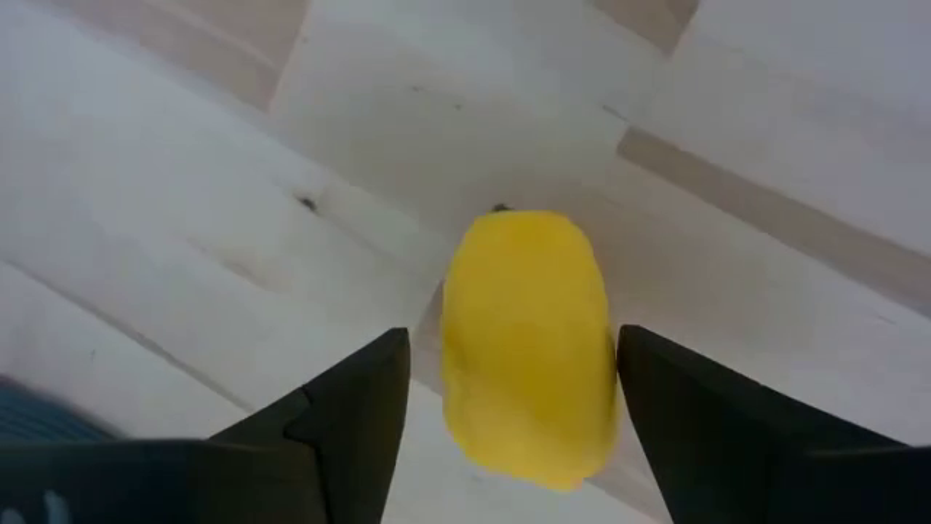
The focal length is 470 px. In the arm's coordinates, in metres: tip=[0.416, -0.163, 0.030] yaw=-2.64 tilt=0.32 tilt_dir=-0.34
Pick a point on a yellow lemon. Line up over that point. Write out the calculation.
Yellow lemon: pixel (527, 315)
Where the gripper would land: (513, 349)
Gap right in the picture: about 0.002 m
Gap up in the picture: about 0.008 m
Picture right, in the arm's axes = (cos(yaw), sin(yaw)) = (cos(-2.64), sin(-2.64)) = (-0.877, -0.481)
Picture up, in the arm's axes = (-sin(yaw), cos(yaw)) = (0.481, -0.877)
Move = gap right * picture right + gap up * picture up = 0.002 * (-0.877, -0.481) + 0.008 * (0.481, -0.877) = (0.002, -0.008) m
Goal = tip + move = (0.416, -0.163) + (0.002, -0.008) = (0.418, -0.171) m
Length of the move = sqrt(0.002^2 + (-0.008)^2) = 0.008 m
Already lined up (within 0.02 m)? 0.008 < 0.02, so yes
